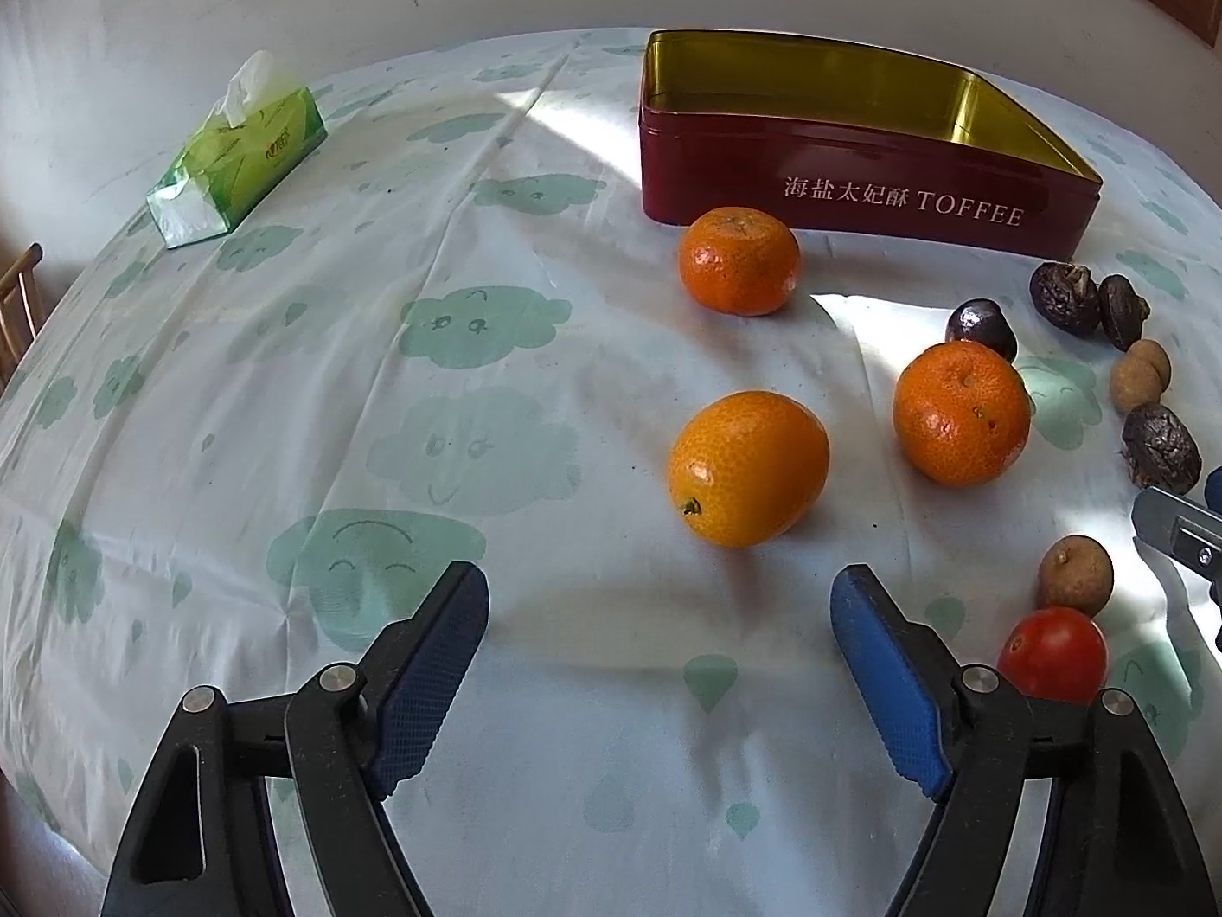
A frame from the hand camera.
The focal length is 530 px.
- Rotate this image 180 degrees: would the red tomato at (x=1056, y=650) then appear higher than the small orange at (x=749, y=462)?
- yes
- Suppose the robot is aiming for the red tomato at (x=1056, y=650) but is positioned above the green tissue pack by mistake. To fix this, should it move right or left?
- right
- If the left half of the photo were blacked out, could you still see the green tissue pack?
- no
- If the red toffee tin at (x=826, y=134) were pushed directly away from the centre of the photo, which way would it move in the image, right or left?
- right
